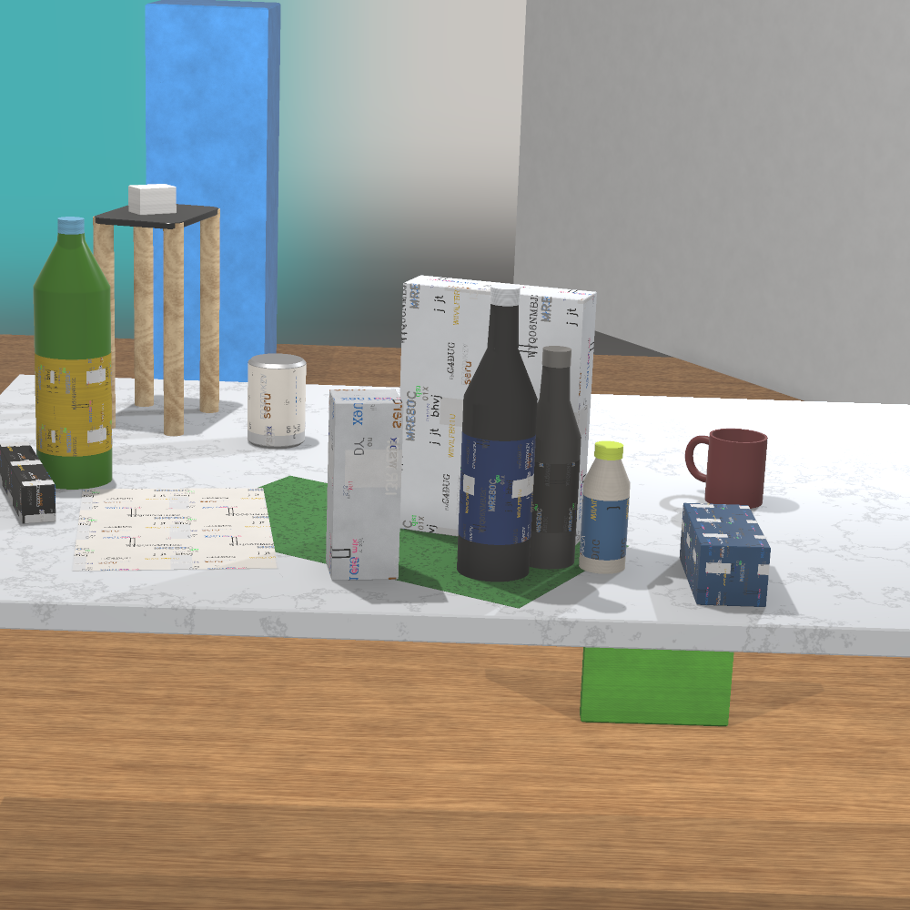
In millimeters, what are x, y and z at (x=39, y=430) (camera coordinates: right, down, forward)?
(-485, -28, 2248)

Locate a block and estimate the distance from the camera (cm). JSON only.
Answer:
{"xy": [152, 199], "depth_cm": 248.0}

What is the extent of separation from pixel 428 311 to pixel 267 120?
7.660 ft

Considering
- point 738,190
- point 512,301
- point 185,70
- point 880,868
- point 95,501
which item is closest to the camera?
point 512,301

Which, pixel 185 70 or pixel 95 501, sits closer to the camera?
pixel 95 501

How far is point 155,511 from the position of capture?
2174 mm

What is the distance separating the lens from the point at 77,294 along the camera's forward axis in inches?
86.23

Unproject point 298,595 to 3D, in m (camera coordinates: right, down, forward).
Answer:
(-0.157, 0.140, 1.921)

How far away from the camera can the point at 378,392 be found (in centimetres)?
196.8

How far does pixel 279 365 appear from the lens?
2.43m

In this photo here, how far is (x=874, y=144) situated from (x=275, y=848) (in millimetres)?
3473

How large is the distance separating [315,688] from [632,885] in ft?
3.02

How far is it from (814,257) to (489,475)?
424.4 centimetres

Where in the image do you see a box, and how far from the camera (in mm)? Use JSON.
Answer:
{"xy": [724, 555], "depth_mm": 1924}

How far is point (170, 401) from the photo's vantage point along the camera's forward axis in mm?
2486

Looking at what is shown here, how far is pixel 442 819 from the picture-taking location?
313.6cm

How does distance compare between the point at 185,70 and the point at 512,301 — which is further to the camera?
the point at 185,70

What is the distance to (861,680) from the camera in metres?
3.80

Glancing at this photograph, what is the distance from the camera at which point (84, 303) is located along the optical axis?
2196mm
